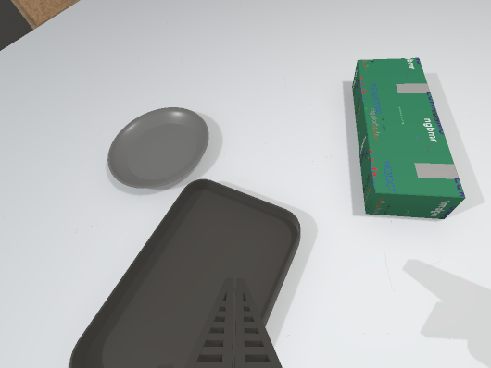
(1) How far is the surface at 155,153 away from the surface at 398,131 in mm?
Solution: 286 millimetres
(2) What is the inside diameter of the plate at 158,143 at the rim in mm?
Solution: 127 millimetres
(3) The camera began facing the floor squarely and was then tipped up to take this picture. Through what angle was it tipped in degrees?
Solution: 33°
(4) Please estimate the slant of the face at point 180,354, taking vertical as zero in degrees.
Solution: 90°
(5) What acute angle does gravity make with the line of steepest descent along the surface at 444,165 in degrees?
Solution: 90°
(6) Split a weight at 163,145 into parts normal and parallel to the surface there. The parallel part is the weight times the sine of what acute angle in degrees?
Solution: 0°
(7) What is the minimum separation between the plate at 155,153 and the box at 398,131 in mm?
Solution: 179 millimetres
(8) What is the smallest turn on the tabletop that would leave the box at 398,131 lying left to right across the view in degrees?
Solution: 82°
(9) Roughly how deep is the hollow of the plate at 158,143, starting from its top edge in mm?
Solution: 12 millimetres
